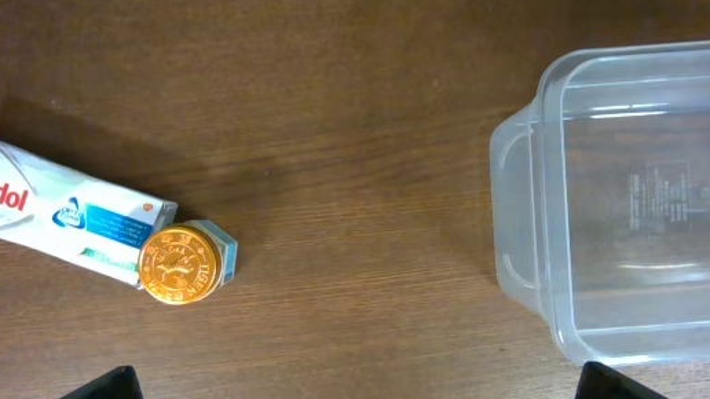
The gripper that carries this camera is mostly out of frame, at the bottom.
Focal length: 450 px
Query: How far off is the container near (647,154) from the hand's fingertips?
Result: About 28 centimetres.
